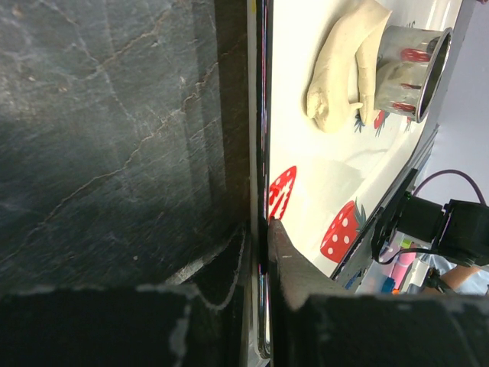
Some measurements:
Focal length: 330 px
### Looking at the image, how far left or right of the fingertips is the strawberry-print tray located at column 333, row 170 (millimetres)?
Right: 48 millimetres

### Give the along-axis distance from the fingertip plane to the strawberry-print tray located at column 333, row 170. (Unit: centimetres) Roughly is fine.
7 centimetres

